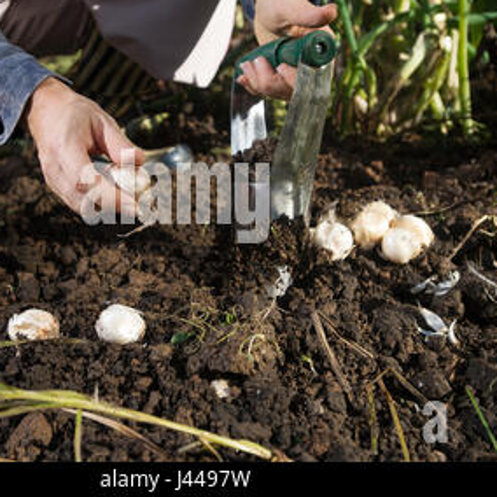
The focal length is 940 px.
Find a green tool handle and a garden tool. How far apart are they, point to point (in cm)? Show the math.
Green tool handle: at (294, 51), depth ≈ 84.6 cm
Garden tool: at (296, 119), depth ≈ 87.3 cm
Gap across the image ≈ 5.9 cm
Depth gap = 87.3 - 84.6 = 2.7 cm
Distance = √(gap across the image² + depth gap²) = √(5.9² + 2.7²) = 6.5 cm
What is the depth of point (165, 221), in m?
1.09
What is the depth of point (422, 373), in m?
0.83
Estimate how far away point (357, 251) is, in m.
1.00
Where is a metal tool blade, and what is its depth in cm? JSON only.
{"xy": [300, 144], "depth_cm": 89.1}
